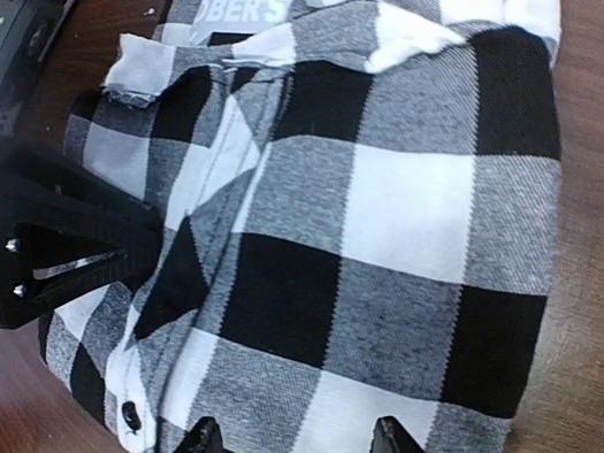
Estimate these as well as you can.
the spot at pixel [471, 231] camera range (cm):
10.2
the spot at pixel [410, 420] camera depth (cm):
10.6
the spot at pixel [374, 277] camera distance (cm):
11.6
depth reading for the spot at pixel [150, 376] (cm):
13.0
